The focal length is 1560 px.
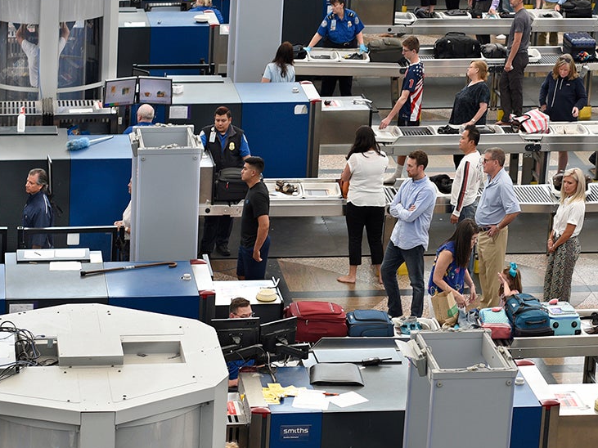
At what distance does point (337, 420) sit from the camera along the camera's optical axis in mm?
9023

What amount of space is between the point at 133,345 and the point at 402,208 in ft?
16.7

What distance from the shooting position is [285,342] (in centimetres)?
967

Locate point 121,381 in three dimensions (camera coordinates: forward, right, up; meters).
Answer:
(6.86, -0.77, -0.68)

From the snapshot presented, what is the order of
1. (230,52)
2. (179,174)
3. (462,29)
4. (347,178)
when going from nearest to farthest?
(179,174)
(347,178)
(230,52)
(462,29)

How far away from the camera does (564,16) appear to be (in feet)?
63.8

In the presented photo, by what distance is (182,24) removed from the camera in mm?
17046

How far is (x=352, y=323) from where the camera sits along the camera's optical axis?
406 inches

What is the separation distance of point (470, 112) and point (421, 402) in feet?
24.0

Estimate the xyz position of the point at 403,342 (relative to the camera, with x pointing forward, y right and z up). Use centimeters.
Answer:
(991, 66, -76)

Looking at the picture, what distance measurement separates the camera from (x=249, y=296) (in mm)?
10708

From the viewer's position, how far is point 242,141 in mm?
13530

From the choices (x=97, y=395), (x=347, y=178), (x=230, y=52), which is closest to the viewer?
(x=97, y=395)

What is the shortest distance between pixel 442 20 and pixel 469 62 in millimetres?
2346

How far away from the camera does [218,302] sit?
34.4 feet

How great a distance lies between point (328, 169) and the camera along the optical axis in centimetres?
1605

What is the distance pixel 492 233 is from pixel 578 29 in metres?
7.89

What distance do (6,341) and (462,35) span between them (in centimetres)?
1224

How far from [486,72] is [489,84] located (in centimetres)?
322

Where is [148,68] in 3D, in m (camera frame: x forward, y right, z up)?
(16.26, -1.54, 1.60)

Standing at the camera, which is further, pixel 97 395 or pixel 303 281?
pixel 303 281

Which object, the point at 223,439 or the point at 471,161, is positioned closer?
the point at 223,439
